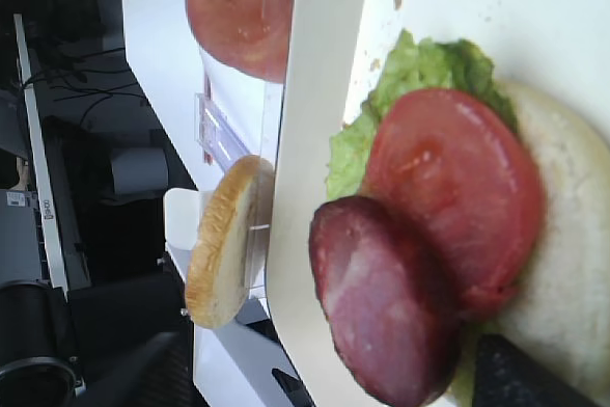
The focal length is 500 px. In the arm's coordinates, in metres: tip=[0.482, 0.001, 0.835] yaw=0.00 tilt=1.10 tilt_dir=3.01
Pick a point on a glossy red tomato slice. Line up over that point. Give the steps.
Glossy red tomato slice: at (447, 165)
Going straight down, the gripper lands at: (391, 357)
Gap right in the picture ≈ 0.002 m
Gap up in the picture ≈ 0.048 m
Picture right, in the arm's axes = (cos(yaw), sin(yaw)) = (cos(0.00), sin(0.00)) = (1.000, 0.000)
Picture up, in the arm's axes = (-sin(yaw), cos(yaw)) = (0.000, 1.000)
Move = gap right * picture right + gap up * picture up = 0.002 * (1.000, 0.000) + 0.048 * (0.000, 1.000) = (0.002, 0.048) m
Target = tip + move = (0.482, 0.001) + (0.002, 0.048) = (0.484, 0.049) m
Distance to move = sqrt(0.002^2 + 0.048^2) = 0.048 m
Lined up before the move (within 0.02 m)? 0.048 >= 0.02, so no
